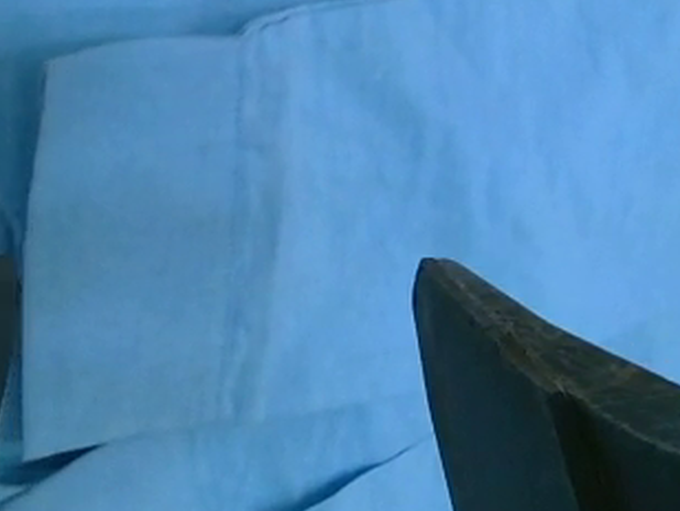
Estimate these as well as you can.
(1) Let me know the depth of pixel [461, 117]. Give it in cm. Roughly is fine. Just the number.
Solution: 28
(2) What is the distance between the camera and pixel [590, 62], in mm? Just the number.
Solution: 309
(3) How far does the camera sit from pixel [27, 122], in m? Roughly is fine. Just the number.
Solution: 0.20
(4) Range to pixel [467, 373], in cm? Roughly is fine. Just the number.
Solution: 12
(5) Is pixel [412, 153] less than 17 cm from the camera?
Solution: nope
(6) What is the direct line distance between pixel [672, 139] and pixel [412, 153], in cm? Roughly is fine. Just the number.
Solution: 13
